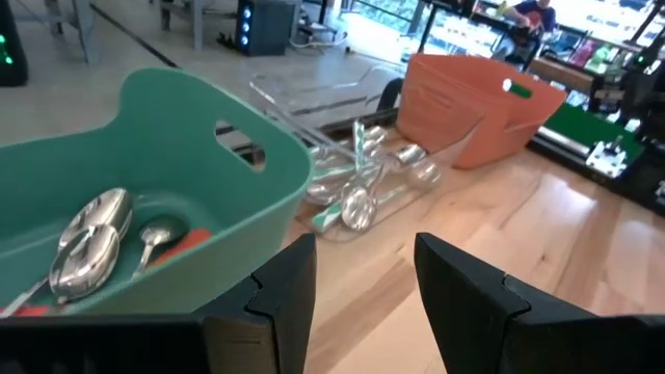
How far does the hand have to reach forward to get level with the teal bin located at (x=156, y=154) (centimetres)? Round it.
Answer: About 18 cm.
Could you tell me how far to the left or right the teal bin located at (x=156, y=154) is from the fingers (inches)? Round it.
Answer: 6 in to the left.
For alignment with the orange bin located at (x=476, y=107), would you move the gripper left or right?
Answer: Right.
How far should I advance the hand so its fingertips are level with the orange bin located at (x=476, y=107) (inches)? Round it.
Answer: About 14 in.
